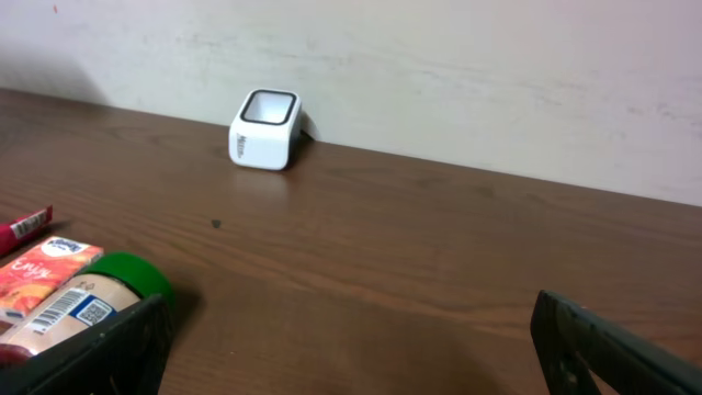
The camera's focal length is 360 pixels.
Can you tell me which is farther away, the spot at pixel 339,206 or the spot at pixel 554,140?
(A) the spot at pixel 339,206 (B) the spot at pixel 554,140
(B) the spot at pixel 554,140
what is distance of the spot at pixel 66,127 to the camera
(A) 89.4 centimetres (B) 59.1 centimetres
(B) 59.1 centimetres
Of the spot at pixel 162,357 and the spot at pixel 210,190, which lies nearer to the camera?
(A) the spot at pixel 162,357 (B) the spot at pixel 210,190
(A) the spot at pixel 162,357
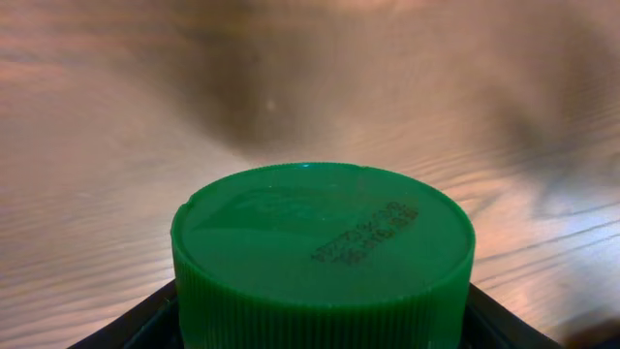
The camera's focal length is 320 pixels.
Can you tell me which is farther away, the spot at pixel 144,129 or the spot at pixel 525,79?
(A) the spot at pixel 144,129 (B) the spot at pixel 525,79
(B) the spot at pixel 525,79
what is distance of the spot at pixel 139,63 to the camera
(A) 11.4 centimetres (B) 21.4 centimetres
(B) 21.4 centimetres
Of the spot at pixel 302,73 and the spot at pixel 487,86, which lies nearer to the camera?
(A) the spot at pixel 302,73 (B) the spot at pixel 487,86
(A) the spot at pixel 302,73
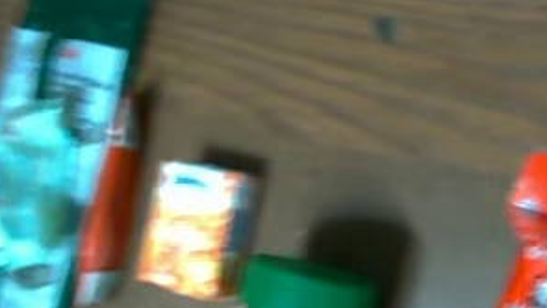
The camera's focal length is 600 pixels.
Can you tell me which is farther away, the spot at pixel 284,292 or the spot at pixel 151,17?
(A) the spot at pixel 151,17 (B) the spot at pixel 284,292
(A) the spot at pixel 151,17
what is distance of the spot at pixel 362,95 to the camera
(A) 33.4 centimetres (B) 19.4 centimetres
(A) 33.4 centimetres
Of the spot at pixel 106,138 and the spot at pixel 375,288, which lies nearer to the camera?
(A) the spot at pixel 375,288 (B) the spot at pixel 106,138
(A) the spot at pixel 375,288
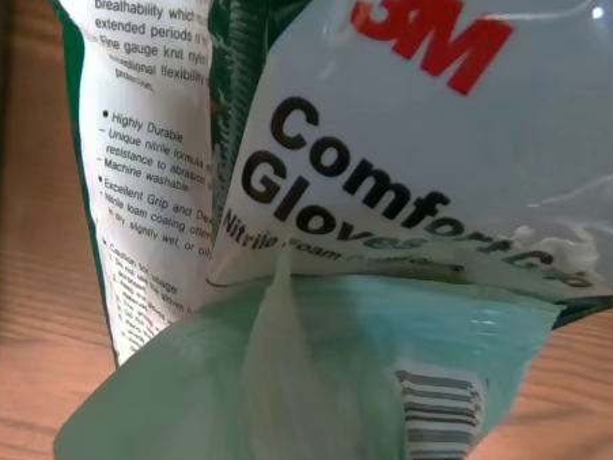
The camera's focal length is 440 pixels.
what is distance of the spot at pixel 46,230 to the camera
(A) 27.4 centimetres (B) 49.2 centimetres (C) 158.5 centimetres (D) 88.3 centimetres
(A) 27.4 centimetres
